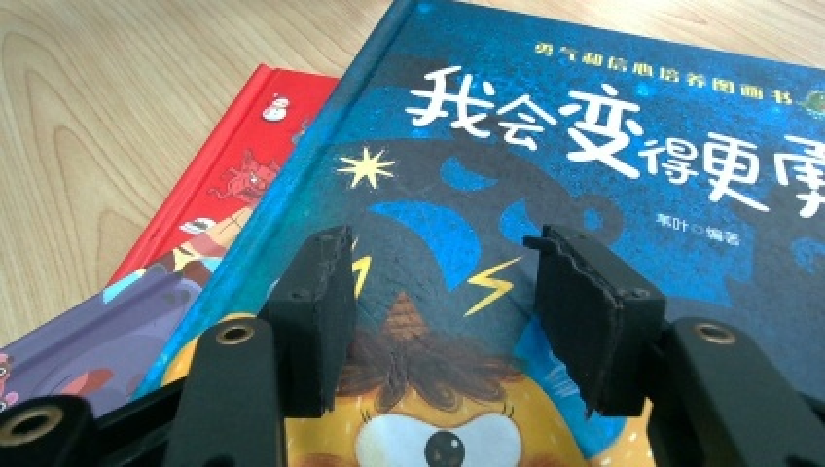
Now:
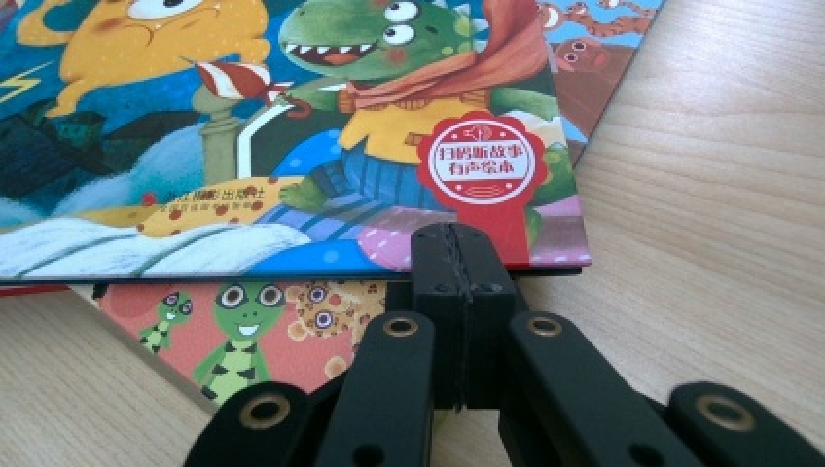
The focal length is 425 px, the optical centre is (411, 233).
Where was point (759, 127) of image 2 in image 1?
out of view
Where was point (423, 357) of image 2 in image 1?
on the gripper
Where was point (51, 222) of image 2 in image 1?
out of view
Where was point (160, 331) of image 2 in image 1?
out of view
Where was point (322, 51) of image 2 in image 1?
out of view
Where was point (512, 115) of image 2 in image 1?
out of view
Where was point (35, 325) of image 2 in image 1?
out of view
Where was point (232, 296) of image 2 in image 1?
out of view
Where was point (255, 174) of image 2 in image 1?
out of view
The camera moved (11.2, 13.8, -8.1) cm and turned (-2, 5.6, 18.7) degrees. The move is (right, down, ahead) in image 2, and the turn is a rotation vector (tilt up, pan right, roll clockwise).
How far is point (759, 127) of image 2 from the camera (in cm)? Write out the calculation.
Same point in image 1: out of view, so can't triangulate
Depth: about 15.4 cm
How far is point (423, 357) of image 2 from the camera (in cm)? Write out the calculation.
Same point in image 1: it moves with the camera, so can't triangulate
Depth: about 6.1 cm
